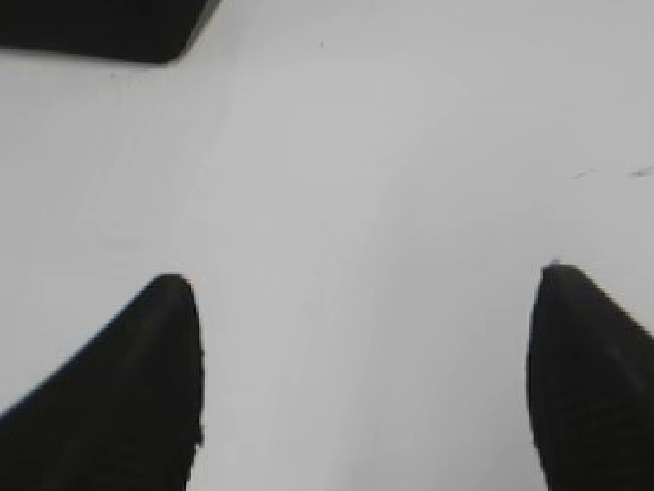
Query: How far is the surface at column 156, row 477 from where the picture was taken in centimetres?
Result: Approximately 10.2cm.
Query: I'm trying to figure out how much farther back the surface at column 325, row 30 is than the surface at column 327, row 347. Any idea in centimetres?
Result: Approximately 8.9cm.
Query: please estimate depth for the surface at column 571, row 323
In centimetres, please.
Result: Approximately 10.1cm.
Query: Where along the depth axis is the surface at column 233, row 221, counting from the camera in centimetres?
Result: Approximately 39.9cm.
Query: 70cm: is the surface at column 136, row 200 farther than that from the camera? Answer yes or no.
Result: No.
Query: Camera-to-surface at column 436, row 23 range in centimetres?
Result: Approximately 45.3cm.
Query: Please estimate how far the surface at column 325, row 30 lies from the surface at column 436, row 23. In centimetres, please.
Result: Approximately 6.1cm.
